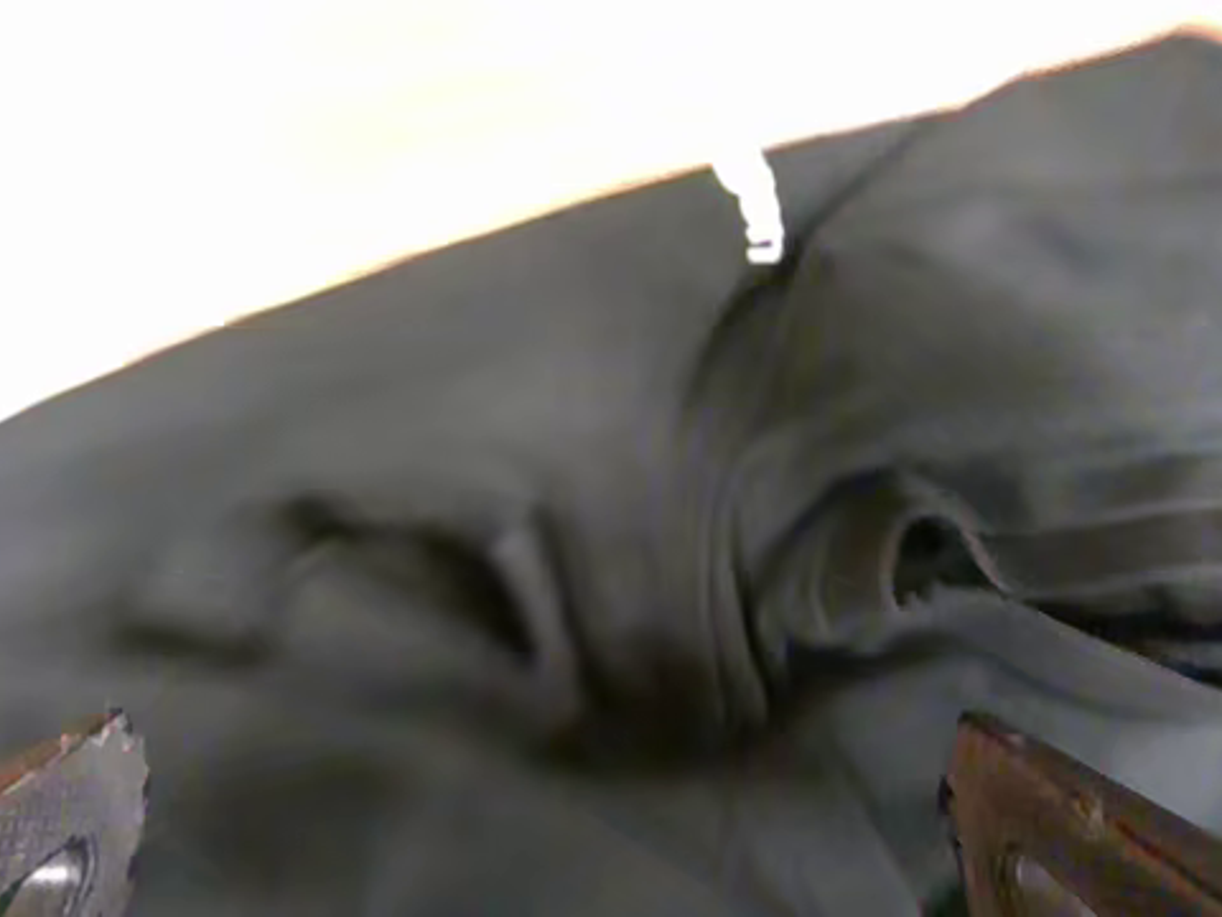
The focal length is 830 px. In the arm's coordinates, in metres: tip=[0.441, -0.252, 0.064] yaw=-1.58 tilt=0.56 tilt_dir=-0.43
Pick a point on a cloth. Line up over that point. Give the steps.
Cloth: at (546, 559)
Spot straight below the gripper: (459, 649)
Offset right in the image ≈ 0.017 m
Offset up in the image ≈ 0.017 m
Image right, in the arm's axes = (cos(yaw), sin(yaw)) = (cos(-1.58), sin(-1.58)) = (-0.009, -1.000)
Image up, in the arm's axes = (-sin(yaw), cos(yaw)) = (1.000, -0.009)
Move = offset right × image right + offset up × image up = 0.017 × (-0.009, -1.000) + 0.017 × (1.000, -0.009) = (0.017, -0.017) m
New position = tip + move = (0.441, -0.252) + (0.017, -0.017) = (0.458, -0.269) m
Distance to move = √(0.017² + (-0.017)²) = 0.024 m
Already lined up (within 0.02 m)? 0.024 ≥ 0.02, so no
